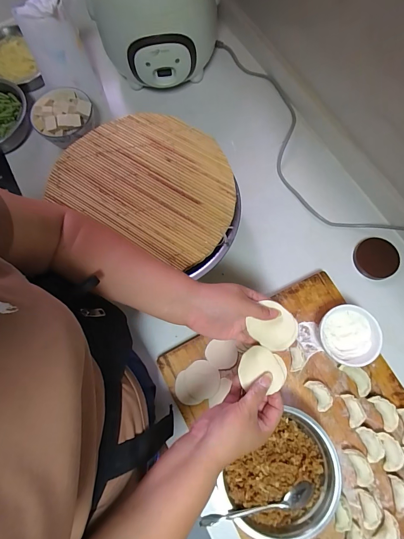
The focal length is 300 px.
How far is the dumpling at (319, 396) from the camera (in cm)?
50.6
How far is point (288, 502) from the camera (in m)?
0.419
